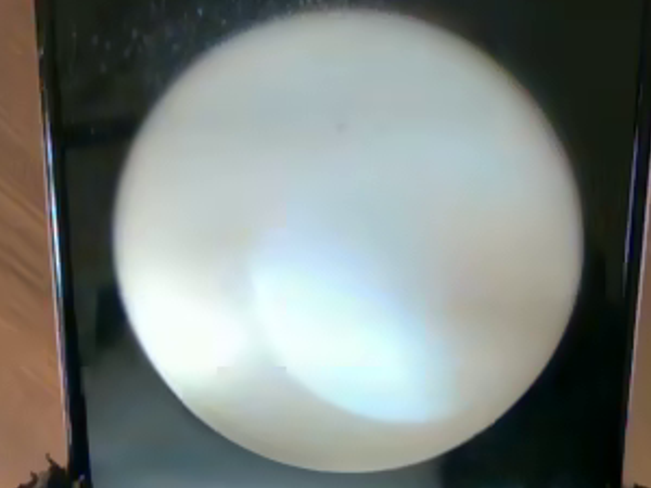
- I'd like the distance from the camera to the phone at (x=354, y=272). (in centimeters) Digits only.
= 8.9
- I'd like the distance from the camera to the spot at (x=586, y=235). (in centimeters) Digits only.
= 8.8
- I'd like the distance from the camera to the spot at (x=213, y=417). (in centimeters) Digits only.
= 9.3
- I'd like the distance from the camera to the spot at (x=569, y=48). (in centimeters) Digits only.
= 8.6
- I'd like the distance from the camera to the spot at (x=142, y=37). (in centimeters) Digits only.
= 8.7
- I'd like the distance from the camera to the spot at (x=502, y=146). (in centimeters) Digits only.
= 8.7
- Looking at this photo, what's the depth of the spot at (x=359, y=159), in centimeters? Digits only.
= 8.7
